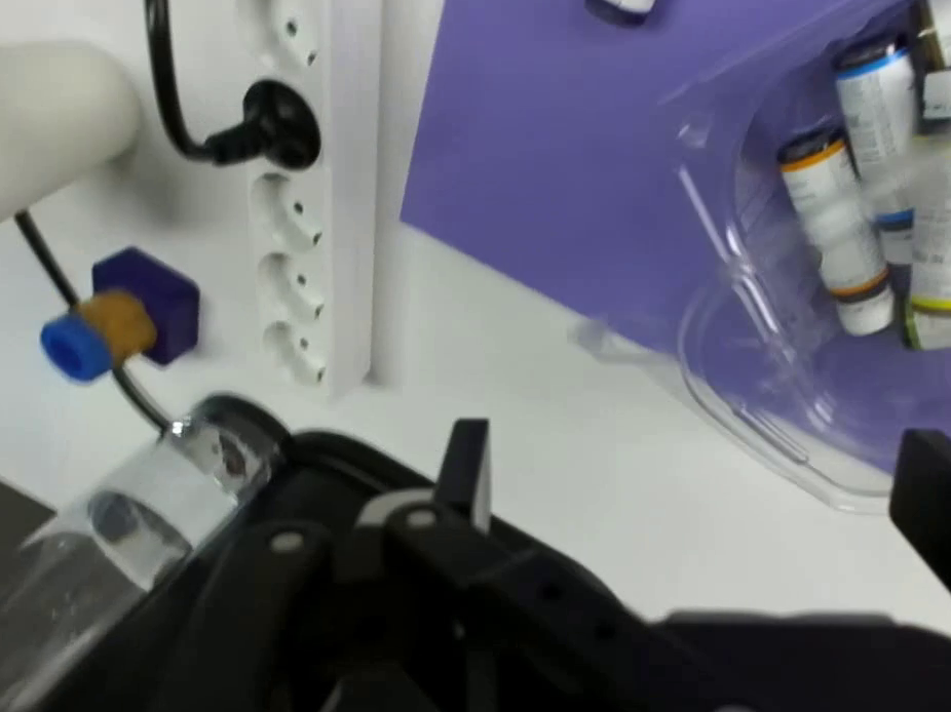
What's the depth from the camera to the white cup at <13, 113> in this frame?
Roughly 34.4 cm.
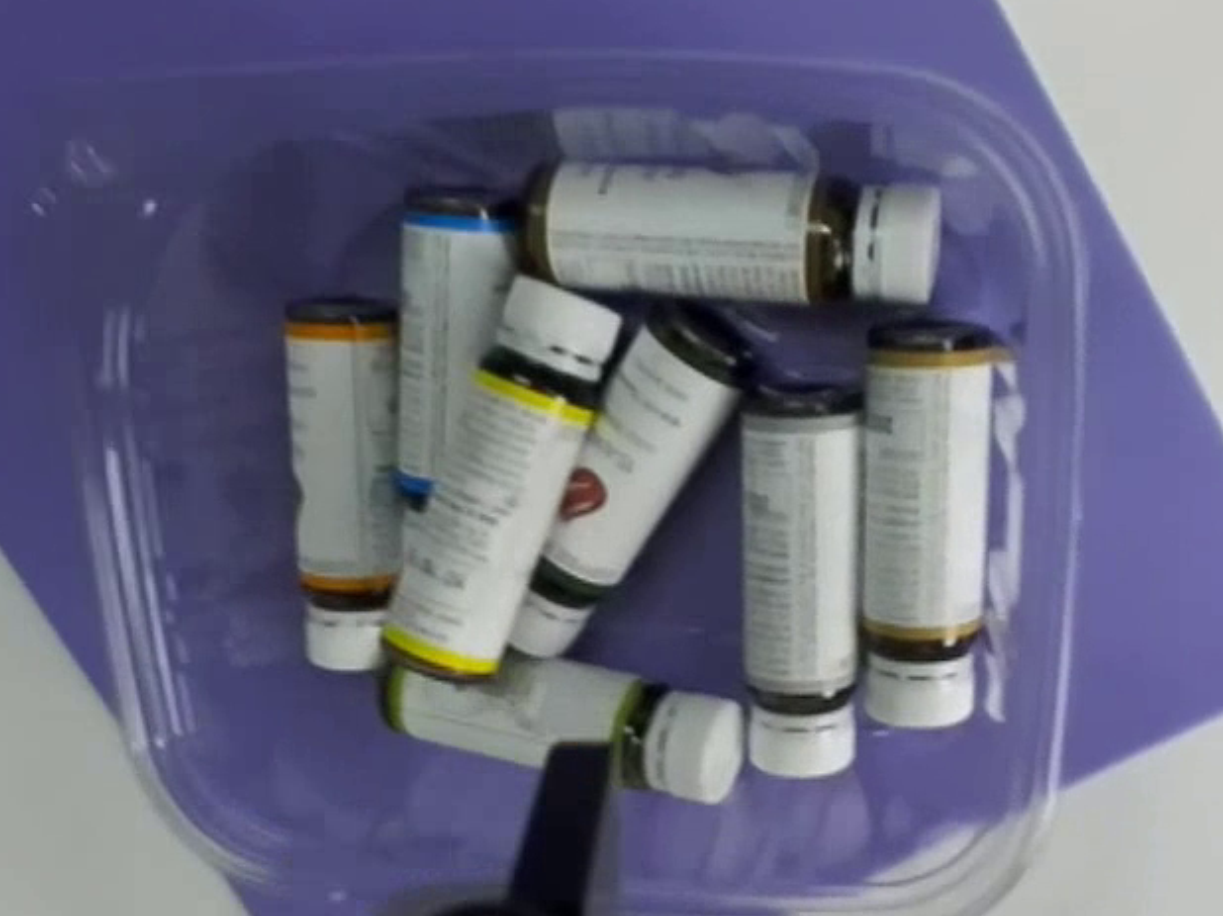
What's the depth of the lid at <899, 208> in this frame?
Roughly 26.9 cm.
